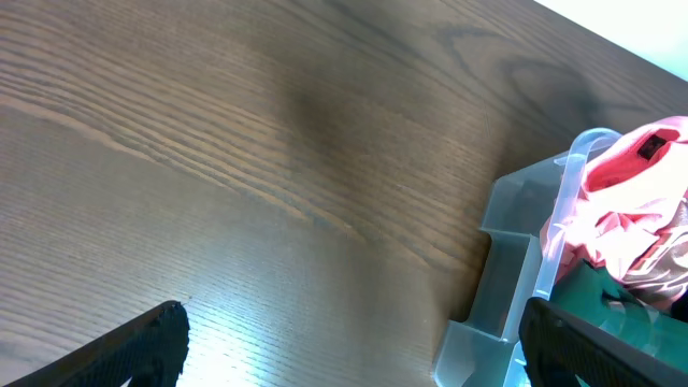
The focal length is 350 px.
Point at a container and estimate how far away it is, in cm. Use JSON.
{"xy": [481, 360], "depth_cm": 31.0}
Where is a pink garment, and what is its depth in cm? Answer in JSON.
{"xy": [634, 188], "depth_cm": 24.3}
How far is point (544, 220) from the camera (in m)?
0.283
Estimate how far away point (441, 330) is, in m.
0.372
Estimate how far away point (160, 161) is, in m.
0.332
